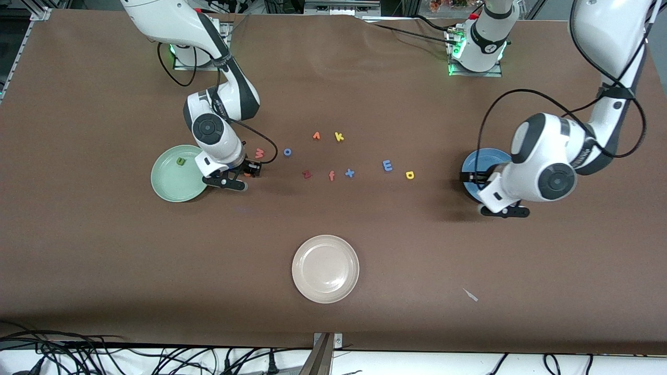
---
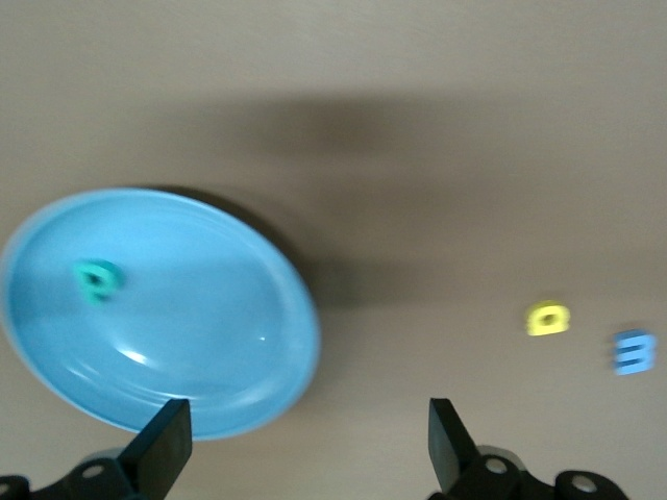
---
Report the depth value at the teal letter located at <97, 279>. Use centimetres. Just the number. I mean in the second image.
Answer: 26.0
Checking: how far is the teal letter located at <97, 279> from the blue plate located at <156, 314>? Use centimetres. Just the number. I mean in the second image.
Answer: 4.3
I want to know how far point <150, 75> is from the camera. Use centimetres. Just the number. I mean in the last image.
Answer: 21.4
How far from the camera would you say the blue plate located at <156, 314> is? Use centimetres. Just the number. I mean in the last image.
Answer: 27.7
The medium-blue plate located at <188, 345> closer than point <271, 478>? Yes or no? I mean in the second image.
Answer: yes
